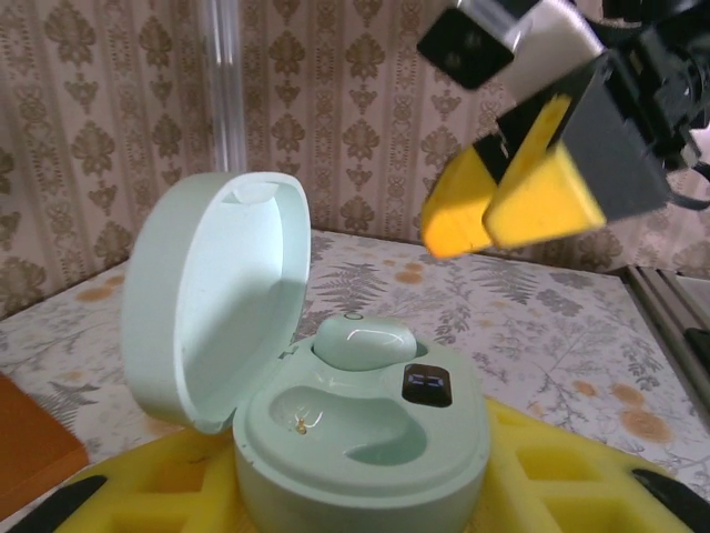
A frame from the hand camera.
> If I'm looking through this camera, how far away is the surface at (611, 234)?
about 69.7 centimeters
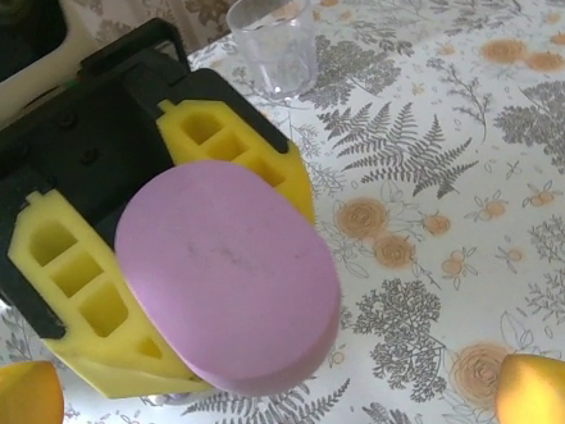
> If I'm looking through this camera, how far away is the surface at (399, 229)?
about 38.5 centimeters
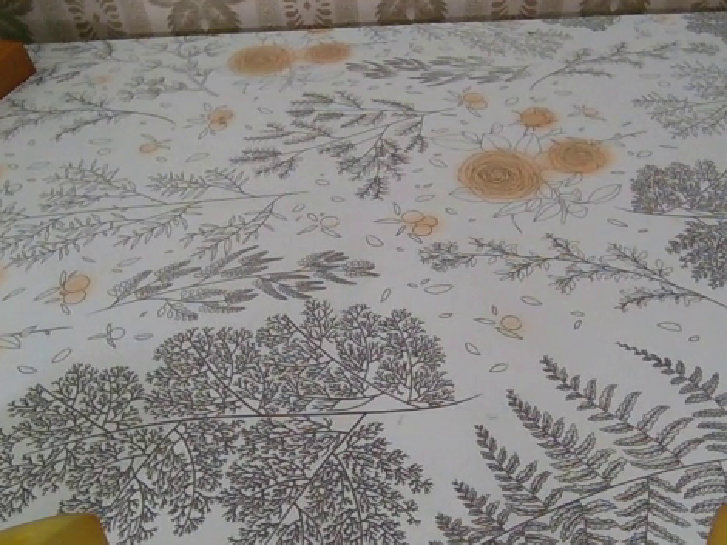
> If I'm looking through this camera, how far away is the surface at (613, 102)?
about 33.0 centimeters
